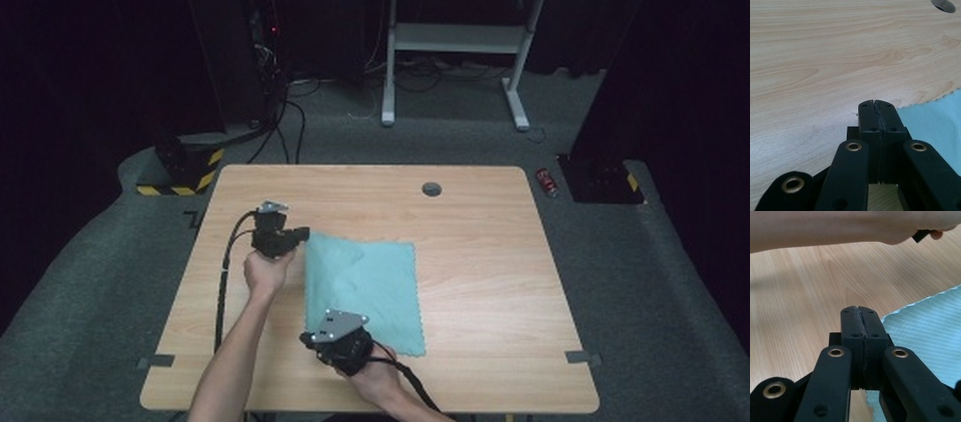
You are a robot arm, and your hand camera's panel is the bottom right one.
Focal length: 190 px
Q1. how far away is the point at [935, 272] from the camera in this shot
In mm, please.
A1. ~261 millimeters

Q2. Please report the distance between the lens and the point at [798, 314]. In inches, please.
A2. ~7.8 inches

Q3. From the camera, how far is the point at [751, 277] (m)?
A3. ~0.226 meters

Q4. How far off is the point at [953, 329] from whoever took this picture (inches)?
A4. ~7.9 inches

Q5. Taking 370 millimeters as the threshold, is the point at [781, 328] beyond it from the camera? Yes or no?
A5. no

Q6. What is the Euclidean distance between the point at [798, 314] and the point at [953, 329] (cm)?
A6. ~16.1 centimeters

